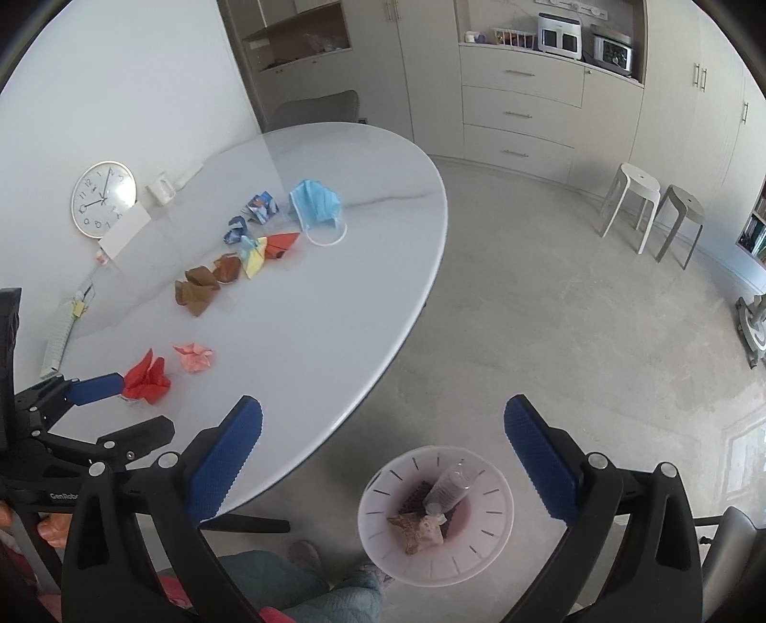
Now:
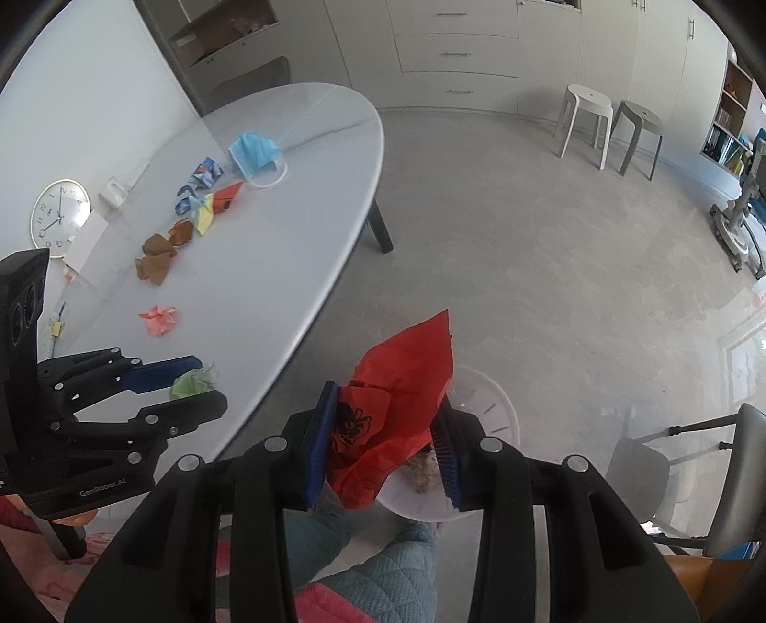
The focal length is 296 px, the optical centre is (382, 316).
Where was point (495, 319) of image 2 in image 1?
[510, 394]
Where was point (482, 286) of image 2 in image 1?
[504, 359]
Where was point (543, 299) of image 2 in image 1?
[559, 381]
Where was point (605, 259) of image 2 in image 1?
[626, 348]
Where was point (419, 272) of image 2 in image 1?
[446, 334]
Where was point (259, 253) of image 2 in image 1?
[308, 321]
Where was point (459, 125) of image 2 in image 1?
[509, 187]
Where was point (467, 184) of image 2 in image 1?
[508, 252]
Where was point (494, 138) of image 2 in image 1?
[540, 206]
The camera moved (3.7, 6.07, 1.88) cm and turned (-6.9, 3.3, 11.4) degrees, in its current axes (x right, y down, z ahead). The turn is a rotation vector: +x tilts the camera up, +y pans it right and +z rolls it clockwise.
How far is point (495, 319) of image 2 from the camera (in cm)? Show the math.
In image 1: (510, 394)
Lens distortion: too large to triangulate
Depth by eye ≈ 102.4 cm
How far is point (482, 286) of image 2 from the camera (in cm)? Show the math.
In image 1: (504, 359)
Lens distortion: too large to triangulate
Depth by eye ≈ 109.2 cm
